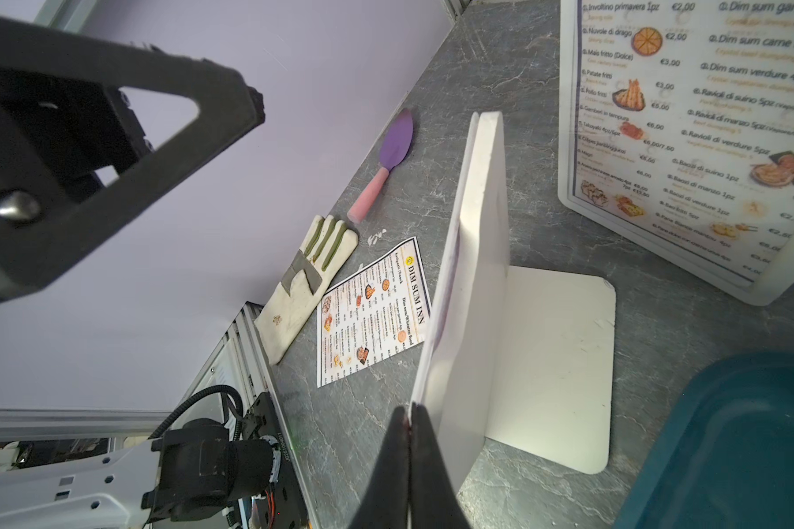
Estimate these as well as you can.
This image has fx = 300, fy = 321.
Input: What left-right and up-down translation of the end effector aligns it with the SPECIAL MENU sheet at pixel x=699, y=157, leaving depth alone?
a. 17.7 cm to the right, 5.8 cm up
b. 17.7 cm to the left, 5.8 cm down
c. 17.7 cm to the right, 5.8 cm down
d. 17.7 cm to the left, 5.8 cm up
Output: a
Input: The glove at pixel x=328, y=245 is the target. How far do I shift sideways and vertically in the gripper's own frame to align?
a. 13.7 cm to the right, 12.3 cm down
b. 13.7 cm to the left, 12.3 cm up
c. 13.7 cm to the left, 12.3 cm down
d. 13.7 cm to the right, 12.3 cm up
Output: c
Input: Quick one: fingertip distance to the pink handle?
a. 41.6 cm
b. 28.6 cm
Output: a
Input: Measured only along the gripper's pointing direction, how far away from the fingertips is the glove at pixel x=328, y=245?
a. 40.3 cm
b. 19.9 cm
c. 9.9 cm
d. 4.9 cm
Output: a
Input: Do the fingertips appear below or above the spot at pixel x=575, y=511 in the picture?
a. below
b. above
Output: b
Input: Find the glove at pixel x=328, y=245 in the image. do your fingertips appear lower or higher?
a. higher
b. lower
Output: b
